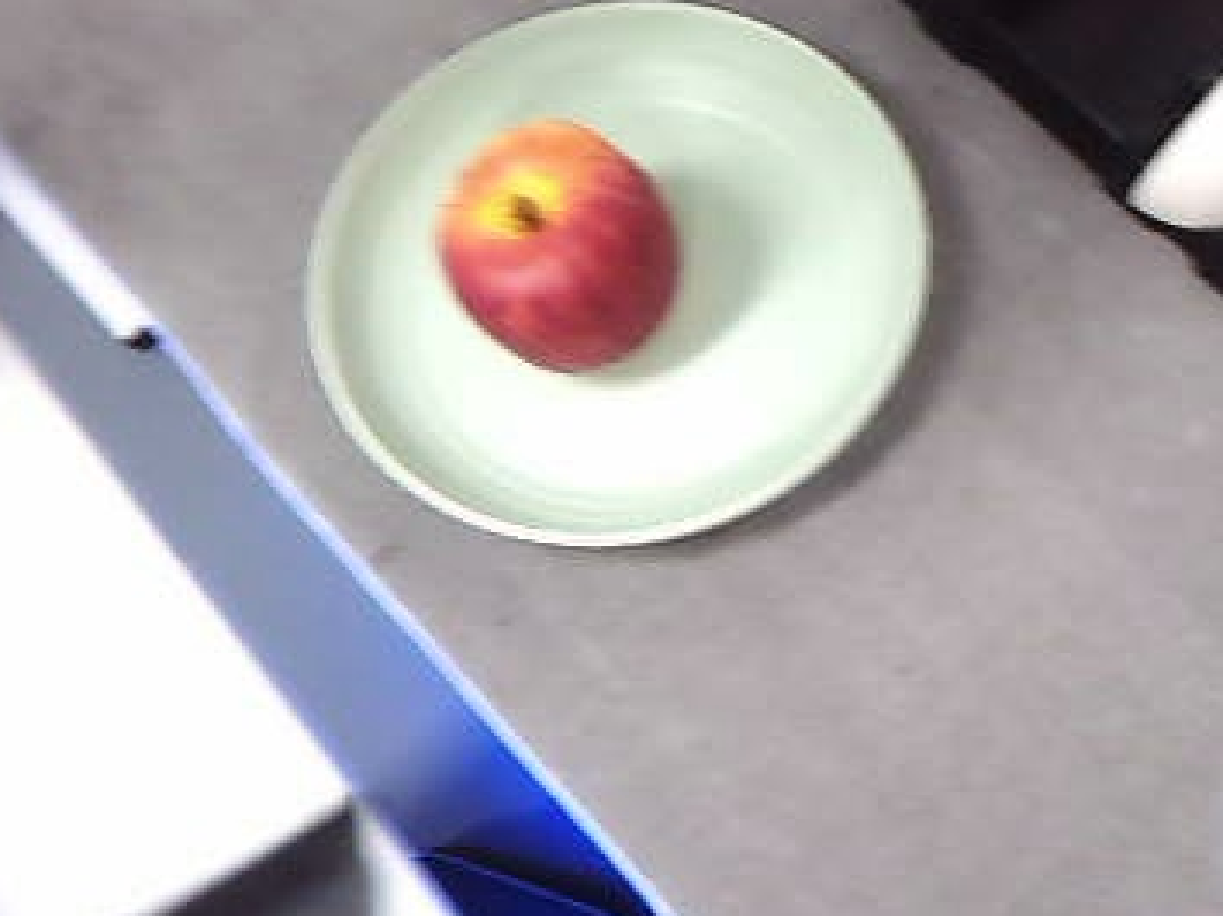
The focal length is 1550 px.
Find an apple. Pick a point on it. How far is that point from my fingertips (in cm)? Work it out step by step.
Where the fingertips would meet: pixel (820, 838), depth ≈ 13.4 cm
Apple: pixel (561, 243), depth ≈ 46.0 cm
Ahead = object depth - fingertip depth = 46.0 - 13.4 = 32.6 cm
Right of the fingertips ≈ -7.7 cm
Down from the fingertips ≈ -11.3 cm
Total distance = sqrt(ahead^2 + right^2 + down^2) = sqrt(32.6^2 + (-7.7)^2 + (-11.3)^2) = 35.4 cm
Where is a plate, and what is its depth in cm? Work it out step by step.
Pixel: (799, 236)
Edge pixels: (305, 274), (931, 274)
Size in pixels = 931 - 305 = 626 px
Physical size ≈ 20.5 cm
Depth = focal length * physical size / size in pixels = 1550 * 20.5 / 626 = 50.8 cm
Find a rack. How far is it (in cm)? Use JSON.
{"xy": [1214, 43], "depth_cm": 53.7}
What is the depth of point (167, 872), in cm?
47.1
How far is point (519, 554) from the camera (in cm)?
49.8
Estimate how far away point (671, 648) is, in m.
0.483
